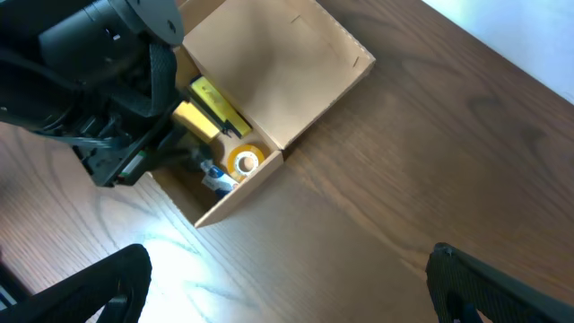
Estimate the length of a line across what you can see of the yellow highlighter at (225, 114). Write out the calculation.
Actual size ≈ 10.8 cm
Endpoints: (195, 81), (245, 135)
Size in the image = sqrt((245 - 195)^2 + (135 - 81)^2) = 74 px
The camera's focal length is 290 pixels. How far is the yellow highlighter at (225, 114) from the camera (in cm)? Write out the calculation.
Distance from the camera = focal length * actual size / size in the image = 290 * 10.8 / 74 = 42.3 cm
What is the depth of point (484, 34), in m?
0.45
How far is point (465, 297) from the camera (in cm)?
7.2
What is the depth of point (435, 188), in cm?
42.8
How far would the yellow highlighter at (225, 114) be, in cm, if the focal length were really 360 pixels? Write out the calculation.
Distance from the camera = focal length * actual size / size in the image = 360 * 10.8 / 74 = 52.5 cm
